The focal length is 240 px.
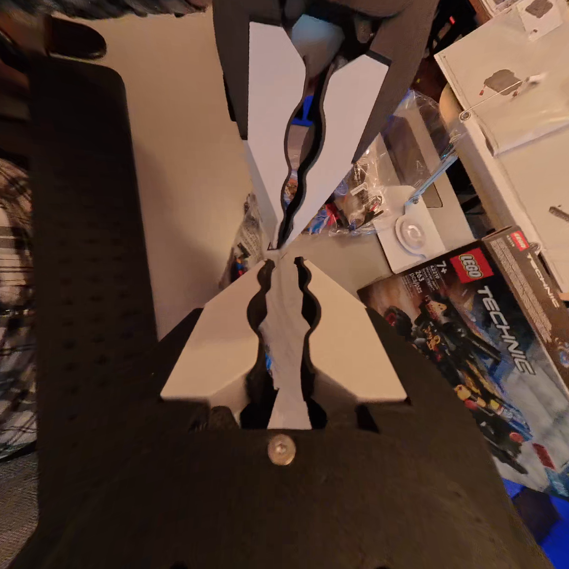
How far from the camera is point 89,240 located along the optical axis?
0.259m

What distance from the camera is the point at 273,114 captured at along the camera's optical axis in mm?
111

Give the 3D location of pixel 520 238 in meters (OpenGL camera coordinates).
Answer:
(0.243, 0.048, -0.246)

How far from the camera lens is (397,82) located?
0.362 feet

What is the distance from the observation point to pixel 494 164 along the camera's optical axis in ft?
0.979

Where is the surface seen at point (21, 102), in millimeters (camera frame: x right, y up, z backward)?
(-404, 279, -367)

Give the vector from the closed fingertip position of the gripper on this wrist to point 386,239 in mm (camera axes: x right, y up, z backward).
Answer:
(190, 70, -295)

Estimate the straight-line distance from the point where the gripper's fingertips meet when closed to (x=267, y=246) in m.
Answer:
0.029

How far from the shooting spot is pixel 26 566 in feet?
0.126

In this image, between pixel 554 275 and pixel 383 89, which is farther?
pixel 554 275

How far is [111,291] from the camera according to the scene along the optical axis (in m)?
0.253

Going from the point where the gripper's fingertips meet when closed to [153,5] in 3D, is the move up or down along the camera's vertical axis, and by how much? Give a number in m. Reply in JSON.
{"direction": "up", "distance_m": 0.200}

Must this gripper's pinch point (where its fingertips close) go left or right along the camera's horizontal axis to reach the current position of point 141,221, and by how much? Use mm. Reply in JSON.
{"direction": "left", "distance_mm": 178}

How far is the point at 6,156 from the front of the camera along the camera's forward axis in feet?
1.247

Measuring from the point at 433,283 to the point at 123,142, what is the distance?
1.384ft

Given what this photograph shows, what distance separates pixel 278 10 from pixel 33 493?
123.7cm

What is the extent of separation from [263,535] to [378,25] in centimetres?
16.8

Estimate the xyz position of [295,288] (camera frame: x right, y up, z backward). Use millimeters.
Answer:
(16, -6, -354)

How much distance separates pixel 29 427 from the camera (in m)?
0.300

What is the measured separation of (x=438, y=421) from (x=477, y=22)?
2.341m

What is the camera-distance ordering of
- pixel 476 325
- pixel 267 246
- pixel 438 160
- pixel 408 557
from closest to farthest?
pixel 408 557 → pixel 267 246 → pixel 476 325 → pixel 438 160

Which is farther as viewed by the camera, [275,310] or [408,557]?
[275,310]

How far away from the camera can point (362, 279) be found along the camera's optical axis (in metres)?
0.405

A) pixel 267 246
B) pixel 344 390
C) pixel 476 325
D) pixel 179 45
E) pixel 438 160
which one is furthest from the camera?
pixel 438 160

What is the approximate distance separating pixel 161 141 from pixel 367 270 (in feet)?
1.238

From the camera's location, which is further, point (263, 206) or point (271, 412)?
point (271, 412)

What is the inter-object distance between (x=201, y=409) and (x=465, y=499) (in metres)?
0.057
